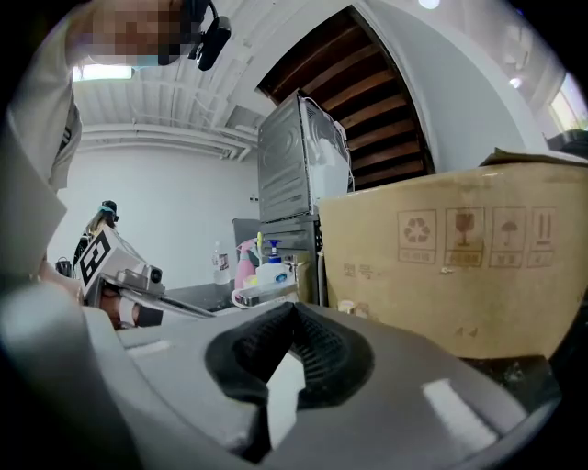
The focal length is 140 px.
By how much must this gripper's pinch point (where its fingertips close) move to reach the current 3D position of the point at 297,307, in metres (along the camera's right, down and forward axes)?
(0.008, 0.006, -0.004)

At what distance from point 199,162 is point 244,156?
31.10 inches

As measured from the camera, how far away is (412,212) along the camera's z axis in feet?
0.478

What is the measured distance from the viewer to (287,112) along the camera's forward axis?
73.6 centimetres

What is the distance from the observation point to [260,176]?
97.7 centimetres

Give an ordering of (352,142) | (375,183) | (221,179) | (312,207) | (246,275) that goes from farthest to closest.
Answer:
(221,179) > (375,183) > (352,142) > (312,207) > (246,275)

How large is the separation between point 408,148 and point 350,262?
1.927 m

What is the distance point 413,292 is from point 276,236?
2.524 ft

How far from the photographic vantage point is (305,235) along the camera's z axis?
0.681 metres

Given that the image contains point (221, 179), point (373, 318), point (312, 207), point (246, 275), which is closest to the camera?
point (373, 318)

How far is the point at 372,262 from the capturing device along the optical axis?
0.654ft

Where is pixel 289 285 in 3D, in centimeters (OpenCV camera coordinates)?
(-1.1, 10.1, 26.2)

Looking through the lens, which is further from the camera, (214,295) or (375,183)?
(375,183)

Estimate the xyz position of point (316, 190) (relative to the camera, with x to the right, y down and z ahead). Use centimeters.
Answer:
(10.6, -21.6, 67.2)

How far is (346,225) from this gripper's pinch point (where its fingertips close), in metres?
0.166

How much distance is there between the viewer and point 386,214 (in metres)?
0.173

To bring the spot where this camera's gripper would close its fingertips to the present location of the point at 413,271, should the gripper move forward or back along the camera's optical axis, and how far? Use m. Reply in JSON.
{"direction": "forward", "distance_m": 0.046}

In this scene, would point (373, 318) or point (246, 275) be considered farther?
point (246, 275)

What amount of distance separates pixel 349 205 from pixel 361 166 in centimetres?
191.6

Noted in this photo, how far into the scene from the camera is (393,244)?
0.171 metres

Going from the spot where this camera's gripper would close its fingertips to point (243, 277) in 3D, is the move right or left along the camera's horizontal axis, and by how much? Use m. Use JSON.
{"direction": "left", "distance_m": 0.168}

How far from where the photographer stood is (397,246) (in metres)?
0.167

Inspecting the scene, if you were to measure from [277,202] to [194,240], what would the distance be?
166.1 centimetres

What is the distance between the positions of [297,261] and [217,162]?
2.587 m

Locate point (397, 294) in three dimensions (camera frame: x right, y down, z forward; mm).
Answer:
(154, 92, 173)

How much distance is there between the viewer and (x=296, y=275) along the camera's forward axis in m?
0.277

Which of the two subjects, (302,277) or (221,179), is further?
(221,179)
